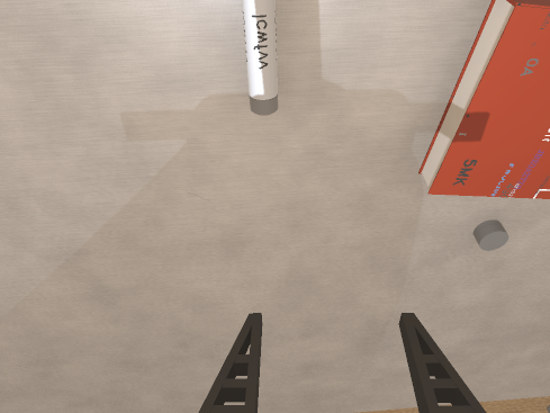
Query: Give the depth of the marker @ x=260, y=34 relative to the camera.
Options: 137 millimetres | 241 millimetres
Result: 241 millimetres
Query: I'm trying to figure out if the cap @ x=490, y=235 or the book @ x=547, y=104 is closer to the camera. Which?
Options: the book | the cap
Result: the book
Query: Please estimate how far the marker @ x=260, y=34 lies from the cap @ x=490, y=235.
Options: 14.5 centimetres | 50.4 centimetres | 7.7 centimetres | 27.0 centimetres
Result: 27.0 centimetres
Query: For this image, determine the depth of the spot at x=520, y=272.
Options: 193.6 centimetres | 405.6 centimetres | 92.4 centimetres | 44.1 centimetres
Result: 44.1 centimetres
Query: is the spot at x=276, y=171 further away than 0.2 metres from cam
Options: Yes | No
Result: Yes
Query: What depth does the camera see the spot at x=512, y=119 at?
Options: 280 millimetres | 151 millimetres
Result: 280 millimetres
